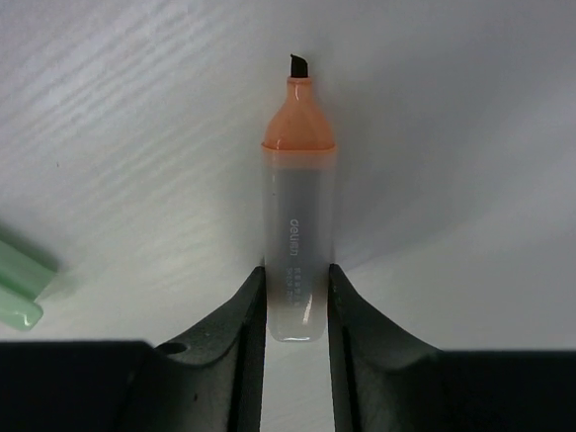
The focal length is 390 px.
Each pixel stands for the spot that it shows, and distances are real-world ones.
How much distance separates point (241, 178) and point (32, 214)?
75 mm

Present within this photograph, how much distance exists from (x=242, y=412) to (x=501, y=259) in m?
0.118

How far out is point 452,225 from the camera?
141 millimetres

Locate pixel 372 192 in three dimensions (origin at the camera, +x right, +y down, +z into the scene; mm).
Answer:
(30, -8, 135)

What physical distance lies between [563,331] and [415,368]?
172 millimetres

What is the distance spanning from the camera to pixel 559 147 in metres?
0.128

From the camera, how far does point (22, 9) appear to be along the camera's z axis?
10.9 cm

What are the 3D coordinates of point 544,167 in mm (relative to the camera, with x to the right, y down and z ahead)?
(90, -17, 131)

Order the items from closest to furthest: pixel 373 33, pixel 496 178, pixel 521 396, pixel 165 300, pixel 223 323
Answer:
pixel 521 396
pixel 223 323
pixel 373 33
pixel 496 178
pixel 165 300

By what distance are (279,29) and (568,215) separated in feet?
0.404

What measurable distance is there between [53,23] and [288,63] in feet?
0.218

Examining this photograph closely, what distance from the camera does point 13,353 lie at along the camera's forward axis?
1.39 inches

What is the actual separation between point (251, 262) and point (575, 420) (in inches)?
4.86

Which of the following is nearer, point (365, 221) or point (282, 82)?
point (282, 82)

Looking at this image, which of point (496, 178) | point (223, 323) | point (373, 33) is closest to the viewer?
point (223, 323)

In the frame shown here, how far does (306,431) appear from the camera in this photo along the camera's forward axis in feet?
0.639

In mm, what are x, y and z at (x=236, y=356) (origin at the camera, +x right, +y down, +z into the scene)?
(-10, 28, 77)

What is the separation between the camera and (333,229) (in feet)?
0.464

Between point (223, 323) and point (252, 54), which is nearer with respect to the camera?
point (223, 323)

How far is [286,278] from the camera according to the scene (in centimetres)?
13.5

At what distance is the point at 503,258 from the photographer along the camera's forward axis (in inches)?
5.84

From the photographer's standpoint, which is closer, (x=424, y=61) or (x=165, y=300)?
(x=424, y=61)

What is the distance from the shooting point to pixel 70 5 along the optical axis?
0.355ft
